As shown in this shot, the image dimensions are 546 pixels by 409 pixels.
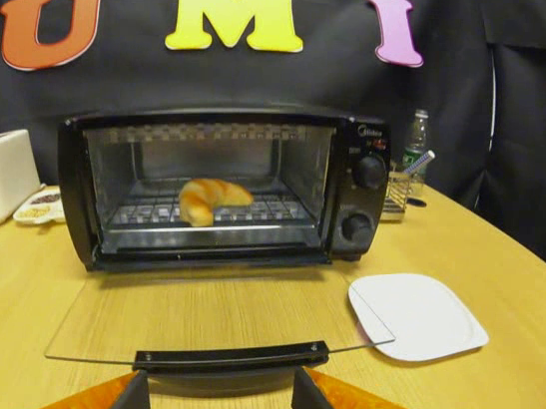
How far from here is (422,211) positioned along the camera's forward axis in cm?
53.4

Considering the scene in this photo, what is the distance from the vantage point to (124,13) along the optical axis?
0.555 metres

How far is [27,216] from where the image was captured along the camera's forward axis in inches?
15.09

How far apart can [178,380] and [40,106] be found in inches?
28.90

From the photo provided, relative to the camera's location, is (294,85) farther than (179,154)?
Yes

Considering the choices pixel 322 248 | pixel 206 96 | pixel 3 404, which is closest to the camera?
pixel 3 404

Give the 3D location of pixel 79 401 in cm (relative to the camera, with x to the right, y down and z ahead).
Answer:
(-7.5, 8.7, 8.5)

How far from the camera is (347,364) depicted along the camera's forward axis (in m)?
0.216

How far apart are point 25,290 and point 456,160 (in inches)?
41.81

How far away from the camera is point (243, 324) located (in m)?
0.253

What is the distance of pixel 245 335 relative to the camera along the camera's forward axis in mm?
240

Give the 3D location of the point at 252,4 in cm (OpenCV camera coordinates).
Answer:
(-2.7, -55.4, 62.8)

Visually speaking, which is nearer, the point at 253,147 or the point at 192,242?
the point at 192,242

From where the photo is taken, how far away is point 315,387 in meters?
0.117

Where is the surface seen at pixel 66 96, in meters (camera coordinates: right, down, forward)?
(-0.453, -0.301, 0.579)

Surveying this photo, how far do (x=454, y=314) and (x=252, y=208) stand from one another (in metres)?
0.259

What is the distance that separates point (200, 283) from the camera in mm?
305

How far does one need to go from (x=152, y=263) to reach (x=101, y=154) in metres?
0.143

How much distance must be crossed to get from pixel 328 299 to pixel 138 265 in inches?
7.77

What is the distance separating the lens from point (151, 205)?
37.6 cm

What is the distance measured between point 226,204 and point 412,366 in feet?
0.896

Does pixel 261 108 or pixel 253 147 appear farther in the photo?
pixel 253 147

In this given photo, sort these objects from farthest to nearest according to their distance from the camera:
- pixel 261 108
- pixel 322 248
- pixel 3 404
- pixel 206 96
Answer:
1. pixel 206 96
2. pixel 322 248
3. pixel 261 108
4. pixel 3 404
